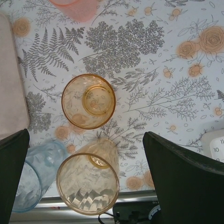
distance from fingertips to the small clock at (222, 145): 0.263m
